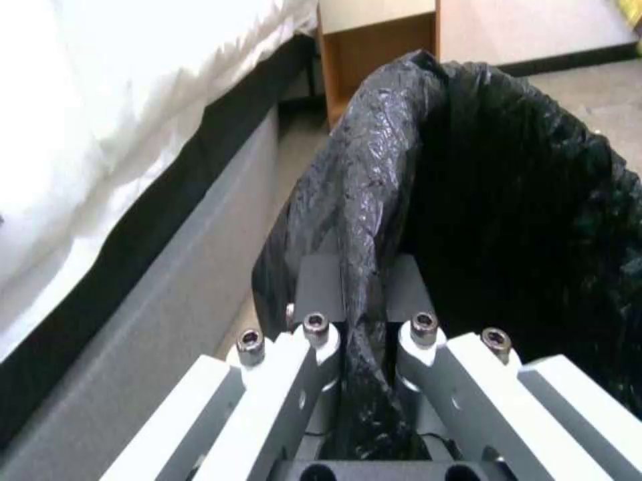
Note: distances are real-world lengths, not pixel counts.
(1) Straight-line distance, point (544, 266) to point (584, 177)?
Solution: 4.6 cm
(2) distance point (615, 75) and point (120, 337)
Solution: 161.5 cm
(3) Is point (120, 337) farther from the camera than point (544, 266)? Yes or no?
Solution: yes
